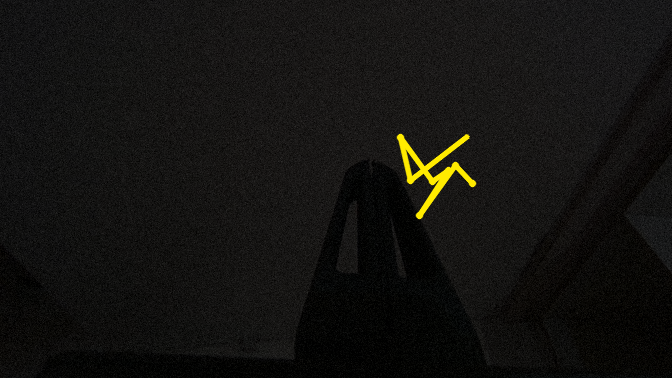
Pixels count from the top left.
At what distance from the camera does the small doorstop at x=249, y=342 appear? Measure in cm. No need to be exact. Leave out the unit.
65
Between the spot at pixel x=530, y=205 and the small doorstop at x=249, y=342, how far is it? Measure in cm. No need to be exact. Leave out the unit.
55
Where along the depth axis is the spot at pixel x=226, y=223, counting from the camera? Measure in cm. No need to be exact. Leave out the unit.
43
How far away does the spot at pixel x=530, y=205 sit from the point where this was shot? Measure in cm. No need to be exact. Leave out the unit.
48
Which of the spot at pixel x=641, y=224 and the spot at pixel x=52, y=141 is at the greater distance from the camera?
spot at pixel x=641, y=224
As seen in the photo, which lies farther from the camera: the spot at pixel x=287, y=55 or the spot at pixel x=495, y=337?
spot at pixel x=495, y=337
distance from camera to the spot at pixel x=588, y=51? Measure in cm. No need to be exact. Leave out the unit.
32
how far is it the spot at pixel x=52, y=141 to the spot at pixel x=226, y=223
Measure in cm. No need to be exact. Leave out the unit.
19
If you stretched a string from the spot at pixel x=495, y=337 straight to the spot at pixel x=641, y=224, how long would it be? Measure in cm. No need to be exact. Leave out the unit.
40
